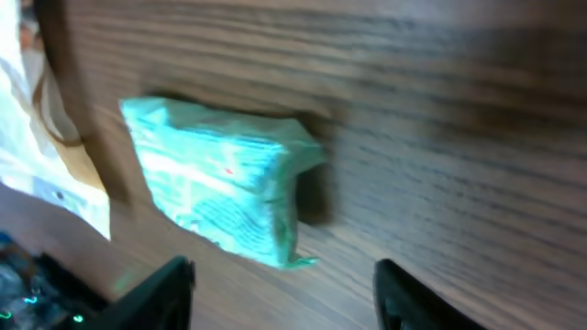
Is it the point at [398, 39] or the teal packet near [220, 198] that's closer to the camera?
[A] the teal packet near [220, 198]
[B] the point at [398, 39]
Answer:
[B] the point at [398, 39]
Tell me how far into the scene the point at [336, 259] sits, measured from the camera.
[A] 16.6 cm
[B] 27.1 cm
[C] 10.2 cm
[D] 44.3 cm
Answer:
[A] 16.6 cm
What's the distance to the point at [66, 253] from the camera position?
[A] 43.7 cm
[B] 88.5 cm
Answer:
[A] 43.7 cm
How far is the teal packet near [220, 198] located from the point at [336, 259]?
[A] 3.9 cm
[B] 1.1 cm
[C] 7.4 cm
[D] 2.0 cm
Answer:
[C] 7.4 cm
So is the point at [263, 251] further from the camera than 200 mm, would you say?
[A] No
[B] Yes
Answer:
[A] No
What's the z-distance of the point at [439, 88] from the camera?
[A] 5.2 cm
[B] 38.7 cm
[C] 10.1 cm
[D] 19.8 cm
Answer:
[C] 10.1 cm
